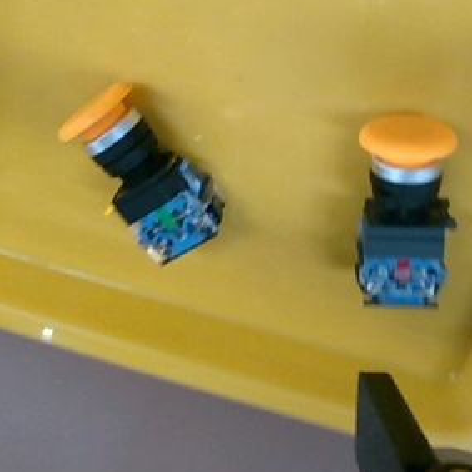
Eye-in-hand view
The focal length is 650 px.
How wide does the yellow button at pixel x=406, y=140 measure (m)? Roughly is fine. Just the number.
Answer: 0.04
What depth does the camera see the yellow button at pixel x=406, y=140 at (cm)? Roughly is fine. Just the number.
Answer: 26
